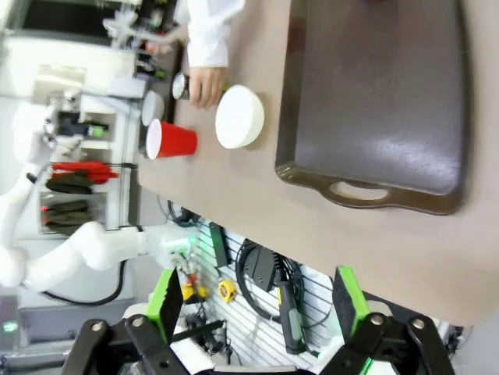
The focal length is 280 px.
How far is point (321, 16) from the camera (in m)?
0.383
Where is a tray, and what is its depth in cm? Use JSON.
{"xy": [376, 107], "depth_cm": 32.4}
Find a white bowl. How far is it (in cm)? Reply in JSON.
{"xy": [239, 112], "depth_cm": 47.7}
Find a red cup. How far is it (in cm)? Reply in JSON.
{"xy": [167, 141], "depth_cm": 63.8}
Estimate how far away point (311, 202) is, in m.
0.420
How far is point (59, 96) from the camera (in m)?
3.073
